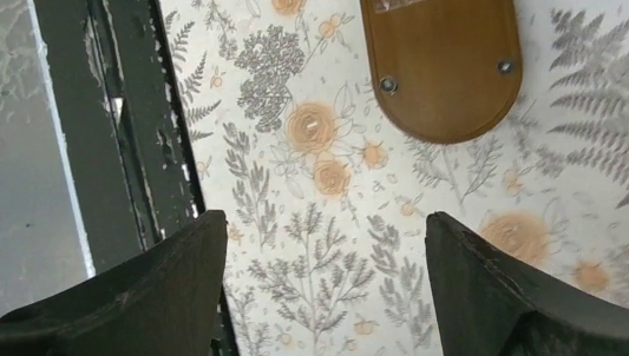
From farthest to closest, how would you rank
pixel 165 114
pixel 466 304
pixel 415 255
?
pixel 165 114 > pixel 415 255 > pixel 466 304

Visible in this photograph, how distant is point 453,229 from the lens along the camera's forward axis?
12.6 cm

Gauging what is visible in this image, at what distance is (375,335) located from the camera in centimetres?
39.7

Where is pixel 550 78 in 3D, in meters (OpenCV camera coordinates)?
(0.162, -0.069, 0.344)

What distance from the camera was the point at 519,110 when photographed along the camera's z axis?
0.35 metres

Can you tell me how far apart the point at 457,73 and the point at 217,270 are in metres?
0.25

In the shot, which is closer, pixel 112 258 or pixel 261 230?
pixel 261 230

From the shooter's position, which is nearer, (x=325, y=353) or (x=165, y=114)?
(x=325, y=353)

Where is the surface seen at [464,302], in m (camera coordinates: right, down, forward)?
(0.031, 0.026, 0.107)

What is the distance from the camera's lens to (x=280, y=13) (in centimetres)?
40.4

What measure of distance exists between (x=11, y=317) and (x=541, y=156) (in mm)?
340

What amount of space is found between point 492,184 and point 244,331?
0.770 feet

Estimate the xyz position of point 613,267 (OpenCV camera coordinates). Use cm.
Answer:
(20.2, 6.0, 34.0)

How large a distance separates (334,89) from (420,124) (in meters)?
0.08

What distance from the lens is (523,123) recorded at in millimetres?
351

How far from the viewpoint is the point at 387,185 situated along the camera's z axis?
0.39 meters

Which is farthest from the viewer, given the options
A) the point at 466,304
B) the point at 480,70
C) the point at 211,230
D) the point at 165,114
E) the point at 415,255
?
the point at 165,114

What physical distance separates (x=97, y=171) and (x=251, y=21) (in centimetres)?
19.8

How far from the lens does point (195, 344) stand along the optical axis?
4.59 inches

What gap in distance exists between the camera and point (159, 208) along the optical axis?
0.45 metres

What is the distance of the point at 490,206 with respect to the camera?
36.3cm

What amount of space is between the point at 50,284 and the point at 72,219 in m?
0.07

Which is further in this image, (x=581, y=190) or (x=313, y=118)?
(x=313, y=118)
